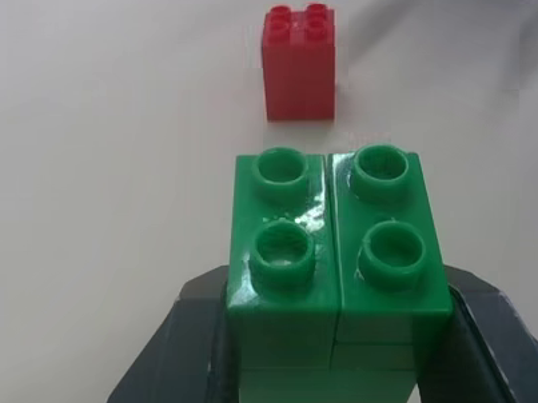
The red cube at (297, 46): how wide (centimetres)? 3.1 cm
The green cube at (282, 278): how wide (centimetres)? 1.6 cm
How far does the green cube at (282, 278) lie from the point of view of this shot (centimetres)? 7.6 cm
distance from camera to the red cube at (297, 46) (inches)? 8.8 in
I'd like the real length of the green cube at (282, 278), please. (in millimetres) 36 mm
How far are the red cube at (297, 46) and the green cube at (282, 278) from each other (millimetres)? 174 mm
